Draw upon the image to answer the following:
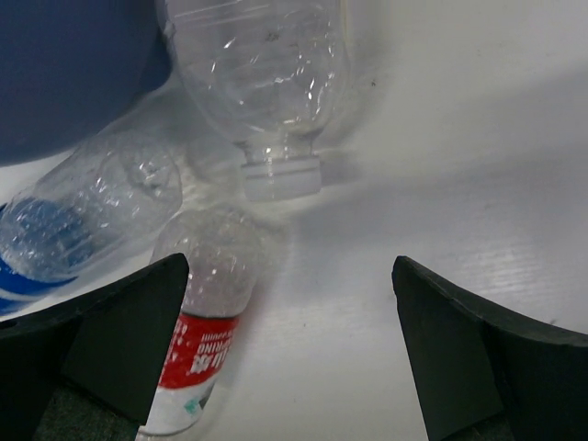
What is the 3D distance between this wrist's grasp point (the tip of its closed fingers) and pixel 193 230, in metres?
0.074

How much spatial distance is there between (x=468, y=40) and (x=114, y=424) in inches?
8.94

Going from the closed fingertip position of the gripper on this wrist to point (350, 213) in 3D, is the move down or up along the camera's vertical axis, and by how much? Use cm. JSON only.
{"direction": "up", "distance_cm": 2.2}

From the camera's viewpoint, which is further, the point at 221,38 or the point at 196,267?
the point at 196,267

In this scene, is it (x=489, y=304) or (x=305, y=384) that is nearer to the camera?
(x=489, y=304)

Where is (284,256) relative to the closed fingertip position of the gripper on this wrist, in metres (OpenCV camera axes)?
(-0.006, 0.006, 0.087)

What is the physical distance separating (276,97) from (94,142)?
0.121m

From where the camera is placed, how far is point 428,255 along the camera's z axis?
218mm

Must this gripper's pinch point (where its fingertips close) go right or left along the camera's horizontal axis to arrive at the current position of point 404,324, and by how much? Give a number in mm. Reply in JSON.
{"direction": "right", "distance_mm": 43}

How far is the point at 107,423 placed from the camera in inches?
3.58

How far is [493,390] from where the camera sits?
69mm

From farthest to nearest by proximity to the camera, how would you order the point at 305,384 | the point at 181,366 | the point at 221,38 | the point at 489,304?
the point at 305,384, the point at 181,366, the point at 221,38, the point at 489,304

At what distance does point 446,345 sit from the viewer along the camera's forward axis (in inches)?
3.65

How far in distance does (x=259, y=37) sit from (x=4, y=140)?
122 millimetres

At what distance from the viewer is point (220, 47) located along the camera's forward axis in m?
0.152

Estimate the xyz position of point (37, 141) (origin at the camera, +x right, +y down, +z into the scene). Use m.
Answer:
(-0.133, -0.038, 0.179)

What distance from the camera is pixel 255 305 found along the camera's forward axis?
24.7 centimetres

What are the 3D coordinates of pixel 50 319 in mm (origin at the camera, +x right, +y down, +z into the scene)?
(-57, 23, 80)

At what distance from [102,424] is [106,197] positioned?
135mm

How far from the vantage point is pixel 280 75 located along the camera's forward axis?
0.153 meters

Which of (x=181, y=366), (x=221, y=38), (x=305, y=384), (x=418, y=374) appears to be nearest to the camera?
(x=418, y=374)

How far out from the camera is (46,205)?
0.195 metres

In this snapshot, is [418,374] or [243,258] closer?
[418,374]

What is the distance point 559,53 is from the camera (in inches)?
7.30

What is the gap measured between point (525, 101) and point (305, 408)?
0.783 ft

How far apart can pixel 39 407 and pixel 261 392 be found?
0.211 metres

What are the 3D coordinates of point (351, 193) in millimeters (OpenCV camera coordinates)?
(30, -15, 220)
